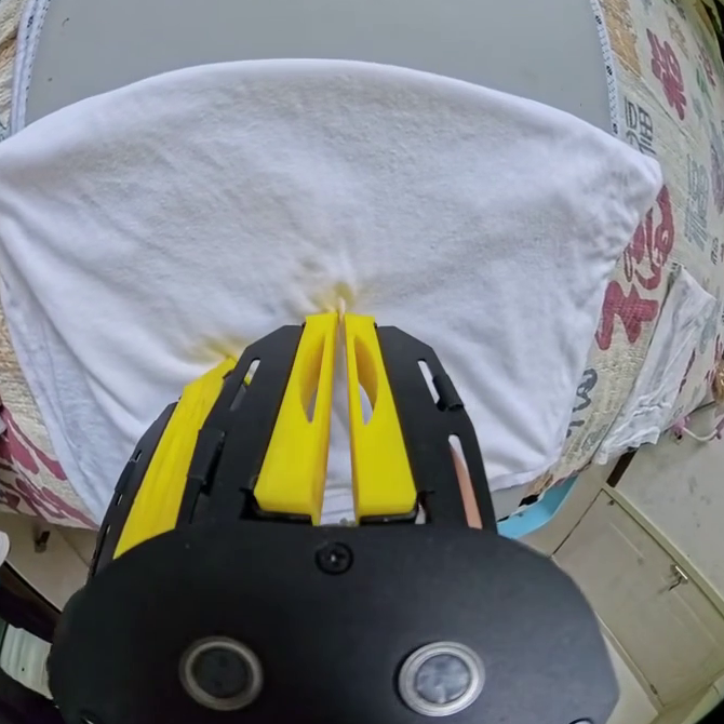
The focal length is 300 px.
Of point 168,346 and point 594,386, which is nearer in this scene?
point 168,346

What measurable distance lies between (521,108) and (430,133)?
0.08 m

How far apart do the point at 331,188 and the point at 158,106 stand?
0.350 feet

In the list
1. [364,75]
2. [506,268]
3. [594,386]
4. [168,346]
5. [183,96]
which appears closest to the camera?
[183,96]

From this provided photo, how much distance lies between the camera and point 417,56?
0.13 meters

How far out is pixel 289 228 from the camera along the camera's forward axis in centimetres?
15.4

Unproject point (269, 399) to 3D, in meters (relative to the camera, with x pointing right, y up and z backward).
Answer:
(-0.026, -0.011, -0.082)

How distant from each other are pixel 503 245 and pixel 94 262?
10.41 inches

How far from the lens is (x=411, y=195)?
0.530 feet

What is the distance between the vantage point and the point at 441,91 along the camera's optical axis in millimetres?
132

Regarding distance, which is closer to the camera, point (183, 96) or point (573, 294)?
point (183, 96)

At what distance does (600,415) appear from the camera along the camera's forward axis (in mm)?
396

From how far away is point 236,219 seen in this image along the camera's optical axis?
14.4 cm

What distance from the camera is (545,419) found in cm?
27.4

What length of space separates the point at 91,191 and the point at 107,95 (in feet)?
0.19

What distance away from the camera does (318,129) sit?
0.13 meters

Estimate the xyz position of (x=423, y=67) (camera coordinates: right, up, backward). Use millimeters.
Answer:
(43, 183, -134)

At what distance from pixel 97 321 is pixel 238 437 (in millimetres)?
156

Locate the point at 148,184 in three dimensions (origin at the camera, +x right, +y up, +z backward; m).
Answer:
(-0.113, 0.092, -0.118)

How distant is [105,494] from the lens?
0.22 metres

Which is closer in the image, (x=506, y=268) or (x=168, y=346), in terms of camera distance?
(x=168, y=346)

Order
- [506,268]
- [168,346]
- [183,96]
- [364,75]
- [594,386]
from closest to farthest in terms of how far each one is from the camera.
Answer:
1. [183,96]
2. [364,75]
3. [168,346]
4. [506,268]
5. [594,386]

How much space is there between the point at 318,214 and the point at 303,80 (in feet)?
0.25
